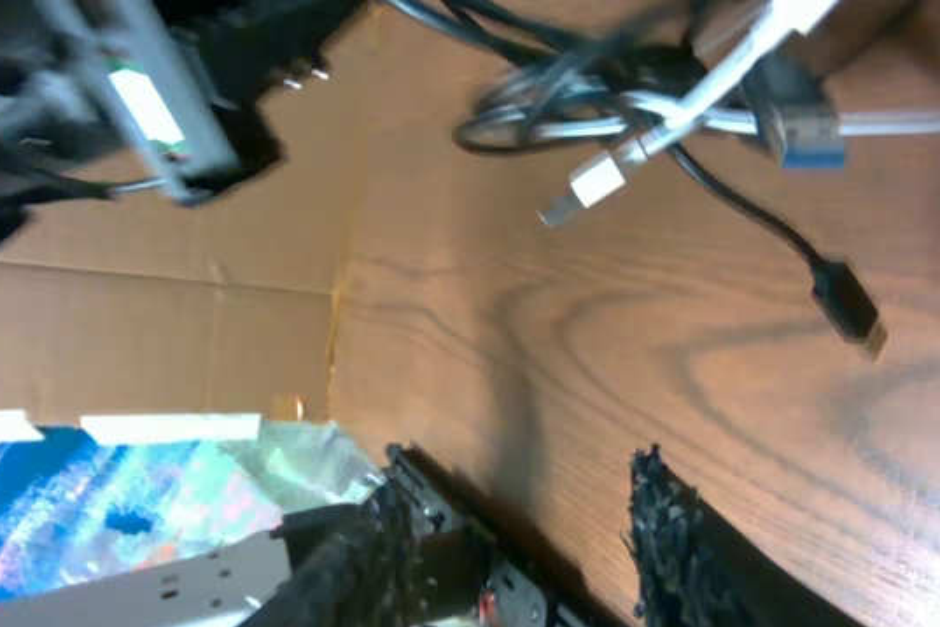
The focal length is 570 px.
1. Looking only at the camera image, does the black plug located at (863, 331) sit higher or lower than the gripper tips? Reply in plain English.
The black plug located at (863, 331) is higher in the camera image.
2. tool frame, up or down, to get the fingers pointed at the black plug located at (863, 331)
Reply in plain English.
In the gripper's own frame, the vertical direction toward the black plug located at (863, 331) is down.
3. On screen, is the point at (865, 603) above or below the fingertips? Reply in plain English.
In the photo, the point at (865, 603) is below the fingertips.
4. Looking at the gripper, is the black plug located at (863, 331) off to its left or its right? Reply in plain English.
Relative to the gripper, the black plug located at (863, 331) is on the right.
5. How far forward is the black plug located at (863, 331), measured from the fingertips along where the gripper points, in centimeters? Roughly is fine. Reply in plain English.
The forward offset of the black plug located at (863, 331) from the gripper's fingertips along the tool axis is 13 centimeters.
